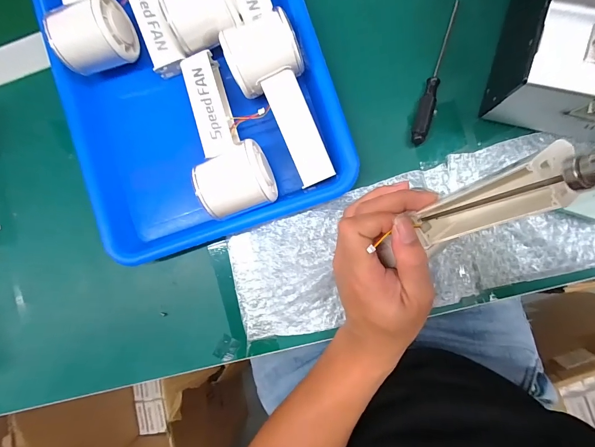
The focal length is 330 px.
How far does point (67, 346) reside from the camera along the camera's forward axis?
349 millimetres

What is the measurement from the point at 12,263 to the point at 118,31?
0.277 metres

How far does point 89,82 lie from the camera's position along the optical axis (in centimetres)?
32.8

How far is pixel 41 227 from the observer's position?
1.233ft

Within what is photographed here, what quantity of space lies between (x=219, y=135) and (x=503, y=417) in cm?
35.9

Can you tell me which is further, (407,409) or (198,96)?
(407,409)

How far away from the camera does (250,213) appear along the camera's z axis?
30.0 centimetres

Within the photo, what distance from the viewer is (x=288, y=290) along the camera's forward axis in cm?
31.2

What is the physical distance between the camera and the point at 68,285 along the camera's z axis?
35.1 centimetres

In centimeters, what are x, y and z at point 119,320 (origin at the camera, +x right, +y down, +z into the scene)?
(-18.7, 10.2, 34.2)

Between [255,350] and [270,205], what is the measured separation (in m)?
0.146

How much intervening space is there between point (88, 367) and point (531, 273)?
44.0cm

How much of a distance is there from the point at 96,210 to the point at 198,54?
178mm

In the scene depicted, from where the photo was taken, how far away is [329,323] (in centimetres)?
30.9

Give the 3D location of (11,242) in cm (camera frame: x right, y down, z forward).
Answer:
(-31.9, 2.2, 36.4)

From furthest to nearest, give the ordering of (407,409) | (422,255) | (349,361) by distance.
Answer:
1. (407,409)
2. (349,361)
3. (422,255)

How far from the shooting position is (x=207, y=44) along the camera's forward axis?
1.007 ft

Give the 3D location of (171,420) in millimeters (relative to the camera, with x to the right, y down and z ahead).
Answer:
(-248, 387, 641)

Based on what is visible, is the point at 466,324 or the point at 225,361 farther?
the point at 466,324

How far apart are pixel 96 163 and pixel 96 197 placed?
36 millimetres

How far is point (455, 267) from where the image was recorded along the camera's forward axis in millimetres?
295

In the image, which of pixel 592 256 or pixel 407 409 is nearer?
pixel 592 256

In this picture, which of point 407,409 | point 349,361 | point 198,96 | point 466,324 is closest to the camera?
point 349,361
